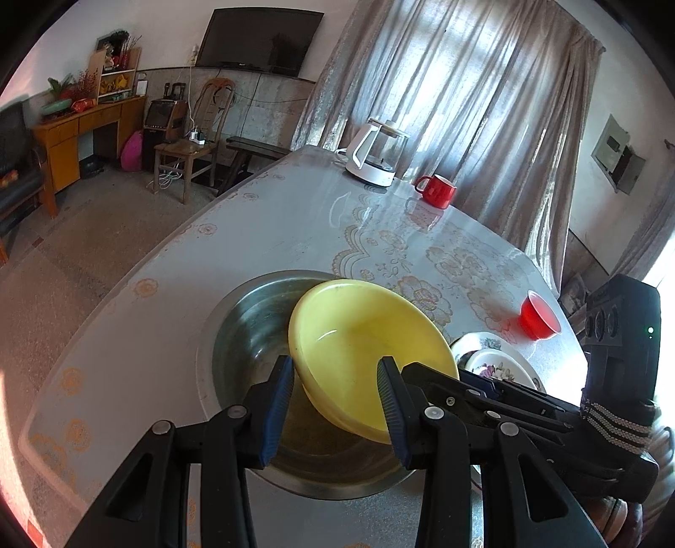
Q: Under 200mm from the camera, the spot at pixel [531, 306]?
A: No.
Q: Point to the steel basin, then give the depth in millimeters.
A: [253, 333], 189mm
